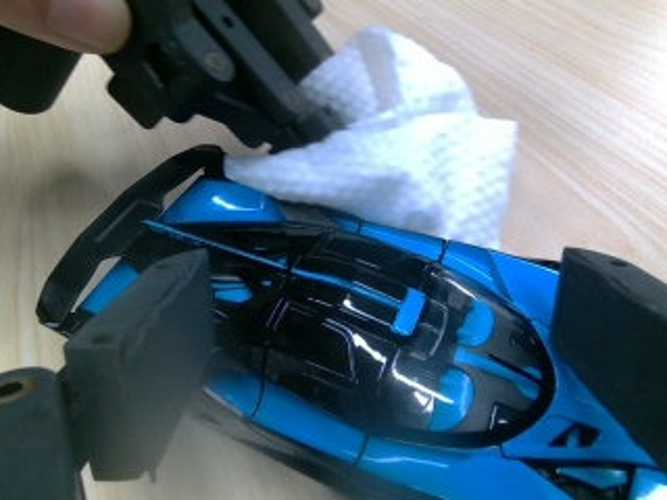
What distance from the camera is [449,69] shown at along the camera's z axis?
0.424 feet

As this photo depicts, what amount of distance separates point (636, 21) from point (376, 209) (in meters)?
0.20

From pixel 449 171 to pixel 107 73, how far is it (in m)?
0.22

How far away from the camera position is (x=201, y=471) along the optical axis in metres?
0.11

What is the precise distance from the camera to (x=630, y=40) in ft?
0.70

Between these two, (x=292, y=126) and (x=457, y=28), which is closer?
(x=292, y=126)

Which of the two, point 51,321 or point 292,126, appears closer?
point 51,321

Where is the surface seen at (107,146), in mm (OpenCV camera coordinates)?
(-102, -47, 206)

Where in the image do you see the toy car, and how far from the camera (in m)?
(340, 344), 0.088 m

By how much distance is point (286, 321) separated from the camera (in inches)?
3.54

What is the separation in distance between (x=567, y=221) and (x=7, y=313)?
189mm

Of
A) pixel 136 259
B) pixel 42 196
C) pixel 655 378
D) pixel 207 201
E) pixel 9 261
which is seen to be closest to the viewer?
pixel 655 378

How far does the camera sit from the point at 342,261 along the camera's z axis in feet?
0.35

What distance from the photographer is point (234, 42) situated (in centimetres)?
10.7

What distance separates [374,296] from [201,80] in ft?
0.20

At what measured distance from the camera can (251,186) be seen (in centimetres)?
13.0

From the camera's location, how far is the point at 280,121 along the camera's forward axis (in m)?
0.12

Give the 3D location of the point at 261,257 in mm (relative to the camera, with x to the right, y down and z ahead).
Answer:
(-16, 2, 101)
